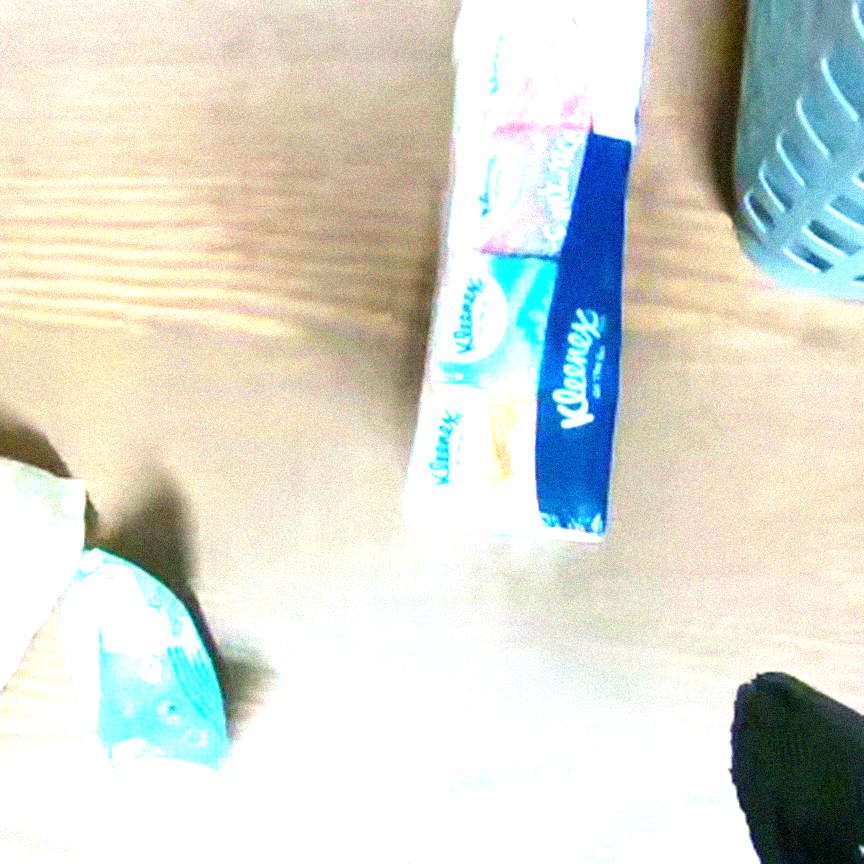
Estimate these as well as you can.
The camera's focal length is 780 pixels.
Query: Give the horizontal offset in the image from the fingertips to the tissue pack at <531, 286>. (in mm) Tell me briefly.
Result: Something like 67 mm to the right.
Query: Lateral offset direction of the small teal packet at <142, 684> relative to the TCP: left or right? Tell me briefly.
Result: Going by the photo, left.
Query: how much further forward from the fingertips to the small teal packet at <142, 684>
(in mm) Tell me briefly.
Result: Estimated 165 mm.
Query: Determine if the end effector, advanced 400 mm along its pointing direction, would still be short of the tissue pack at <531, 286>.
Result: Nope
